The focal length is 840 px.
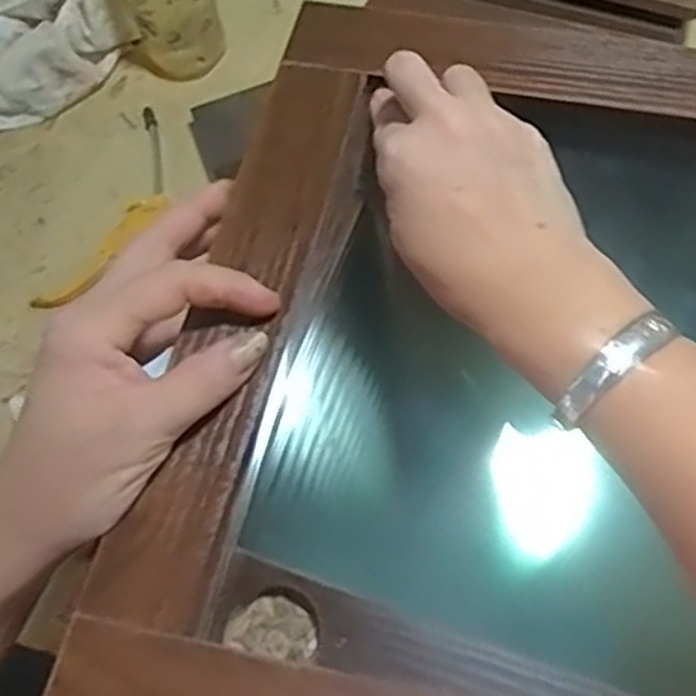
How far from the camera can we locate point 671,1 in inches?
24.92

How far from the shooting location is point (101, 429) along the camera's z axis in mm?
328

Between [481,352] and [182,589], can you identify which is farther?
[481,352]

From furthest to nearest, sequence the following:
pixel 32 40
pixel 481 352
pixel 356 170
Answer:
pixel 32 40 → pixel 481 352 → pixel 356 170

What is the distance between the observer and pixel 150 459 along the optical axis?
1.088 feet

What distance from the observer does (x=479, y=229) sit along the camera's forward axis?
0.318 meters

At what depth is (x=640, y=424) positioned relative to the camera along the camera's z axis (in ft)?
0.923

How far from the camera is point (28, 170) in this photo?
28.45 inches

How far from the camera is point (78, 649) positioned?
0.324 m

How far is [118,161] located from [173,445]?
17.51 inches

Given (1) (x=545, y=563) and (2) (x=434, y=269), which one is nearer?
(2) (x=434, y=269)

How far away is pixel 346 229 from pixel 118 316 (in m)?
0.113

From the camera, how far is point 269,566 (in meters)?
0.347

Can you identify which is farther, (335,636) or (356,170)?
(356,170)

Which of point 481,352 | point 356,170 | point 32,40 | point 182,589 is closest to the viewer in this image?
point 182,589

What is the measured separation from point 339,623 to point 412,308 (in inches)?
6.96

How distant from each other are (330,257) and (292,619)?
14.8cm

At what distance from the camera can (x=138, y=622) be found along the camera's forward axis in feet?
1.070

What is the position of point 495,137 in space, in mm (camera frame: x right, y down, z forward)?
(60, -85, 326)

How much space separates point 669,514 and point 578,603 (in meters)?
0.224

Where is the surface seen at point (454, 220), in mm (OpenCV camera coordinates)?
(42, -50, 320)

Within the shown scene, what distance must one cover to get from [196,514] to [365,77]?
0.218 meters

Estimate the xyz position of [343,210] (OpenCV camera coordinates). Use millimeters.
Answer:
(-2, -65, 390)
